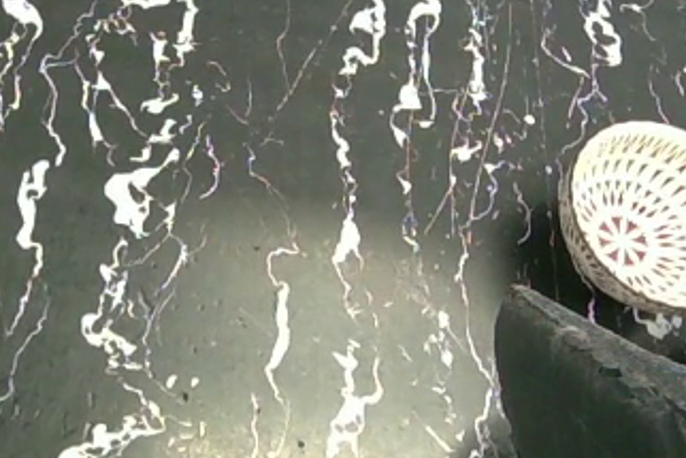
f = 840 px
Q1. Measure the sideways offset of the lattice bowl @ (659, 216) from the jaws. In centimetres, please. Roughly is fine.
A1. For the lattice bowl @ (659, 216): 24 cm right.

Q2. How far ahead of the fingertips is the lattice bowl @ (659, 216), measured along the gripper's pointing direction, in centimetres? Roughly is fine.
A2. Something like 23 cm.

